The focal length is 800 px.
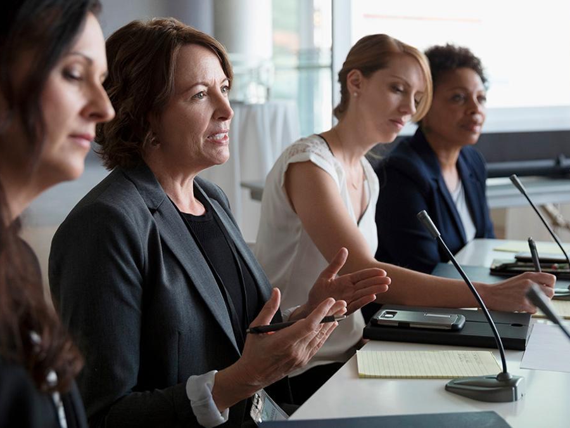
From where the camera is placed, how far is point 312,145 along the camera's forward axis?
219 centimetres

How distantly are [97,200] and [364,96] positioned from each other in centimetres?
116

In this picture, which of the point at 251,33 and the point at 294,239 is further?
the point at 251,33

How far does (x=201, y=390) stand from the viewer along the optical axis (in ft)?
4.46

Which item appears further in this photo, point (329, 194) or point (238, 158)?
point (238, 158)

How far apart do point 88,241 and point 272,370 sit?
0.38 m

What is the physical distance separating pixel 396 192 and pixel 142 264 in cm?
131

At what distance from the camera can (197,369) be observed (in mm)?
1491

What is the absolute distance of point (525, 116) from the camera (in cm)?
424

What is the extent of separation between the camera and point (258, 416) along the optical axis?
1506mm

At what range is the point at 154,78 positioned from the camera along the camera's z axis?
5.19 feet

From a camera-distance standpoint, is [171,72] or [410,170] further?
[410,170]

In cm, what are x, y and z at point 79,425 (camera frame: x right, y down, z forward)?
(-24, 24, 93)

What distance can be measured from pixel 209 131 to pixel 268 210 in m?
0.60

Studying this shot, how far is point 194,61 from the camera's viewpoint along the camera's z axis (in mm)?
1613

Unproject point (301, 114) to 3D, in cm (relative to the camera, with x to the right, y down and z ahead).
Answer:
(9, -52, 414)

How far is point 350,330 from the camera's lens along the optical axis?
6.85ft

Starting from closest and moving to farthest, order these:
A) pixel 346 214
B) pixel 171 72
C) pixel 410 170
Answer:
pixel 171 72, pixel 346 214, pixel 410 170

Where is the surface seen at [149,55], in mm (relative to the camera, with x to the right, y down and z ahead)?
(-265, -310, 1576)

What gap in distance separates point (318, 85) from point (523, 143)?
115cm

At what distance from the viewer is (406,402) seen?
127cm

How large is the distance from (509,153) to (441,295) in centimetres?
254

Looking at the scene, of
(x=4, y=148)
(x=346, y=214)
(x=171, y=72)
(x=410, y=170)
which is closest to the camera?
(x=4, y=148)
